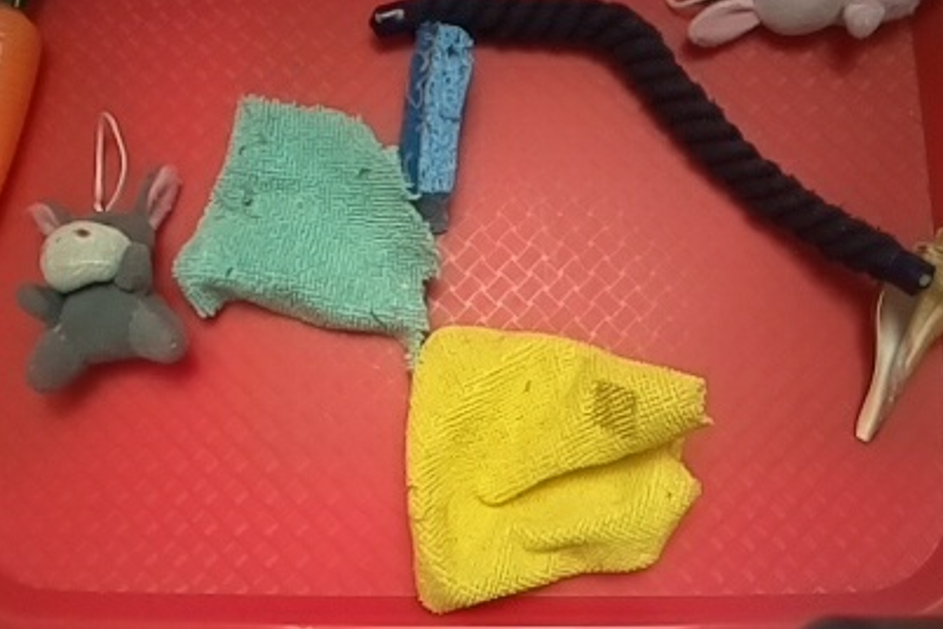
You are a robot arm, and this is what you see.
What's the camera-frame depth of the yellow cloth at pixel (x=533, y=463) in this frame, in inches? 10.6
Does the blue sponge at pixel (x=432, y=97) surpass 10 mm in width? yes
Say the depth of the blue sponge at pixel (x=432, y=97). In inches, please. 11.2
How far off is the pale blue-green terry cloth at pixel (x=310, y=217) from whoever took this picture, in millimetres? 290
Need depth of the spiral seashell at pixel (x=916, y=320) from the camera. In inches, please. 10.8
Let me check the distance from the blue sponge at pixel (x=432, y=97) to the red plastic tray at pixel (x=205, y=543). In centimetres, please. 18.8
